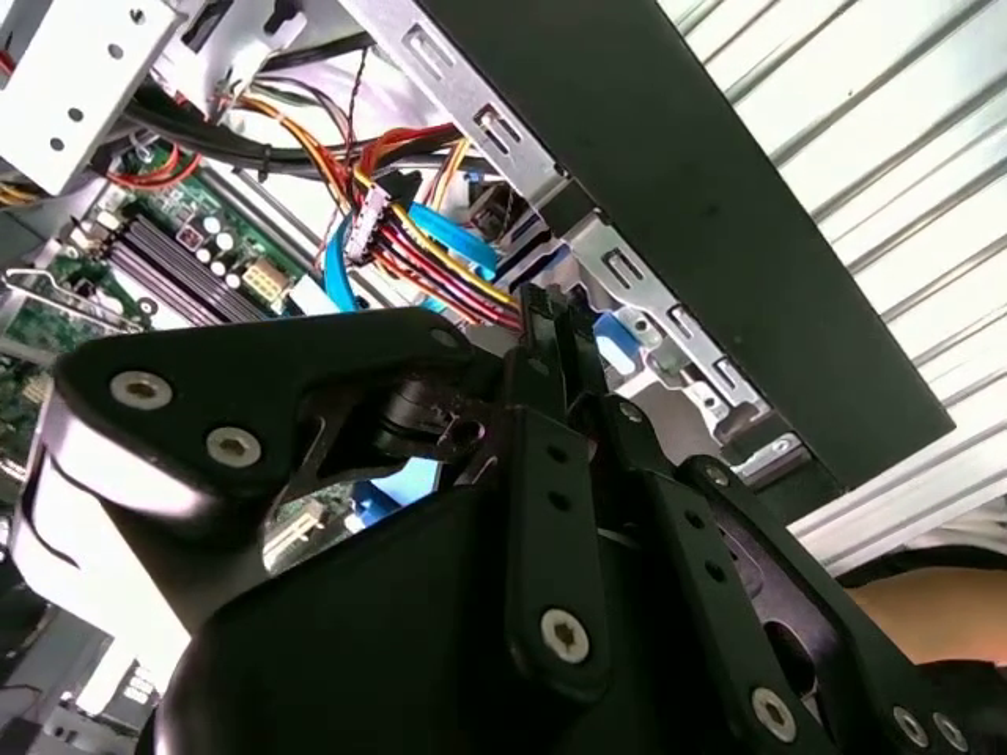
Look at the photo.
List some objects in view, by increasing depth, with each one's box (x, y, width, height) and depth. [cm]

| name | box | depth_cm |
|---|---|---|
| perforated metal bracket | [0, 0, 183, 195] | 14.5 |
| perforated metal bracket | [565, 215, 203, 197] | 15.8 |
| blue ribbon cable | [409, 203, 88, 74] | 21.2 |
| perforated metal bracket | [156, 0, 151, 113] | 23.1 |
| colored wire bundle | [426, 138, 44, 73] | 24.1 |
| colored wire bundle | [238, 98, 114, 113] | 24.3 |
| colored wire bundle | [252, 76, 104, 69] | 27.5 |
| colored wire bundle | [107, 146, 94, 46] | 28.8 |
| green motherboard | [0, 173, 352, 354] | 31.1 |

